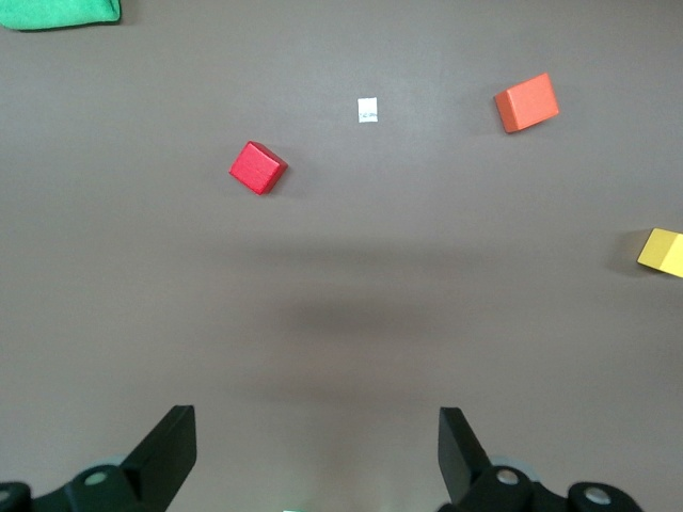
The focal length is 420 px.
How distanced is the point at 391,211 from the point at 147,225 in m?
0.342

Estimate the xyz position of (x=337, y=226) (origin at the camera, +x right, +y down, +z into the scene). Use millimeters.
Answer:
(-10, -47, 568)

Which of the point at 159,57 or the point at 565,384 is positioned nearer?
the point at 159,57

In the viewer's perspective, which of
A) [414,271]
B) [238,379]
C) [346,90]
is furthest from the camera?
[238,379]

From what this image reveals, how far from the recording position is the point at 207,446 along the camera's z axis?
2.178ft

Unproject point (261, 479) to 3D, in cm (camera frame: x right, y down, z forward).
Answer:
(-13.6, 36.0, 67.6)

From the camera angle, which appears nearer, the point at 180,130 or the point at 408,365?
the point at 180,130

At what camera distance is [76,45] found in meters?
0.528

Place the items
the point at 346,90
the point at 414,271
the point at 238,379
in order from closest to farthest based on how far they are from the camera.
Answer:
the point at 346,90 → the point at 414,271 → the point at 238,379

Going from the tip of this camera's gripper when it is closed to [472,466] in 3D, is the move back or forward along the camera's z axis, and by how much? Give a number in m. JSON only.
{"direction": "back", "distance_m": 0.050}

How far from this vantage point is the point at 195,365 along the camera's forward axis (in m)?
0.629

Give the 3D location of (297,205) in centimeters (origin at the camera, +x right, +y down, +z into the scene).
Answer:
(-6.5, -7.5, 56.4)

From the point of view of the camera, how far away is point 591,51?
0.498 metres

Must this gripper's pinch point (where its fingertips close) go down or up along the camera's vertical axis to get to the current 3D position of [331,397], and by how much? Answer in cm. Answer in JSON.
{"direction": "down", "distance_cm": 14.5}

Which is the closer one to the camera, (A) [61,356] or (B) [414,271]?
(B) [414,271]

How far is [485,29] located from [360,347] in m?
0.448

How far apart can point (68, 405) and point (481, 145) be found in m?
0.741

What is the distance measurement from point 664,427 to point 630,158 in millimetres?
406

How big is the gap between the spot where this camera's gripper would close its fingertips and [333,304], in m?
0.430

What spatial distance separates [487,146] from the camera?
0.535 meters

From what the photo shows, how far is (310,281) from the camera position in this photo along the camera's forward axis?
0.587 metres

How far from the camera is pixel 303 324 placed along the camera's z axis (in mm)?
602

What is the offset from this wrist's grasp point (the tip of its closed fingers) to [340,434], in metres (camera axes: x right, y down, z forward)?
(0.004, 0.209, 0.478)

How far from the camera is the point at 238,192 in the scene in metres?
0.564

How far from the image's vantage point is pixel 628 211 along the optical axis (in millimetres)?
545

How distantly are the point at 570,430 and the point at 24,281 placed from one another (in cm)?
85.5

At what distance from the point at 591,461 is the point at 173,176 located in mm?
754
